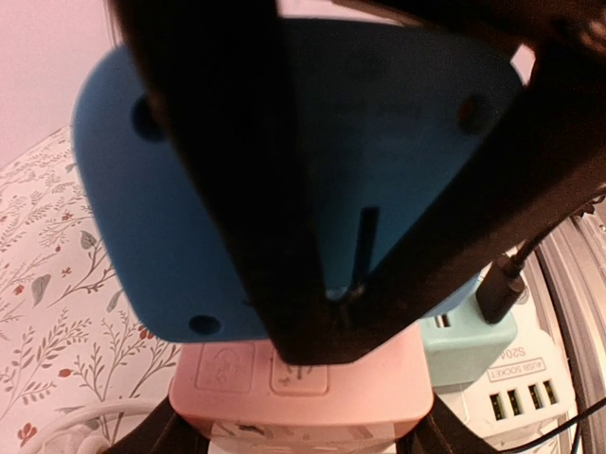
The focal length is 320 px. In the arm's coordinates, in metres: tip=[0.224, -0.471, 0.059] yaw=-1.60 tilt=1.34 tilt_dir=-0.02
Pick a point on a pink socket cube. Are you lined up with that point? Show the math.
Pink socket cube: pixel (251, 402)
Where the gripper would land if lowered vertically: (302, 433)
Gap right in the image ≈ -0.010 m
Gap up in the image ≈ -0.016 m, ignoring height (the point only appears above the landing spot because of the viewpoint)
Image right, in the arm's axes = (cos(yaw), sin(yaw)) = (cos(-1.60), sin(-1.60)) = (-0.029, -1.000)
Image up, in the arm's axes = (-sin(yaw), cos(yaw)) = (1.000, -0.029)
Move = gap right × image right + gap up × image up = -0.010 × (-0.029, -1.000) + (-0.016) × (1.000, -0.029) = (-0.016, 0.010) m
Goal = tip + move = (0.224, -0.471) + (-0.016, 0.010) = (0.208, -0.461) m
Distance to move = √((-0.016)² + 0.010²) = 0.019 m
Lined up (within 0.02 m)? 0.019 < 0.02, so yes
